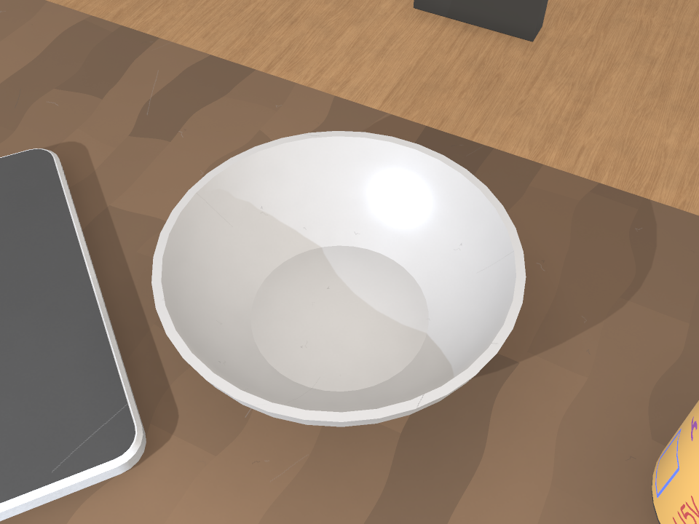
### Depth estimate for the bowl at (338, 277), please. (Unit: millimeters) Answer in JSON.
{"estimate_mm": 285}

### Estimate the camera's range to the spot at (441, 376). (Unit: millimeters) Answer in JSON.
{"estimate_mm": 244}

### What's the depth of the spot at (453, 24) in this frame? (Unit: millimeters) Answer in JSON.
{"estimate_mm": 1872}

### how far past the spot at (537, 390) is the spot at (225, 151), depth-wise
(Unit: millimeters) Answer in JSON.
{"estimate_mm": 74}

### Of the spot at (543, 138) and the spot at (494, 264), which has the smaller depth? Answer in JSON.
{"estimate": "spot at (494, 264)"}

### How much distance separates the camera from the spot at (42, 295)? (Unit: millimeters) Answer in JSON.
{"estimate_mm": 275}

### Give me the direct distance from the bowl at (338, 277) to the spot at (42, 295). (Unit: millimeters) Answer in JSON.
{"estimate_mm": 105}

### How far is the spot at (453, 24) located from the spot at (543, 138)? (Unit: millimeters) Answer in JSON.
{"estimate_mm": 435}

